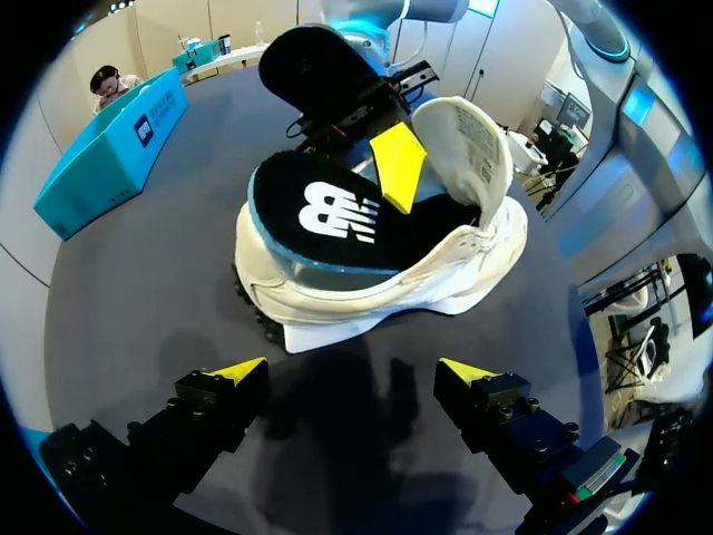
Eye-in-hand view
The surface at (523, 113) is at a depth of 1.620 meters.
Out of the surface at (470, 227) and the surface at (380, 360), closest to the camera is the surface at (470, 227).
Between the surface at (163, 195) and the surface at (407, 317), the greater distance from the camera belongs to the surface at (163, 195).
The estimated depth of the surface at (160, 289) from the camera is 0.194 meters.
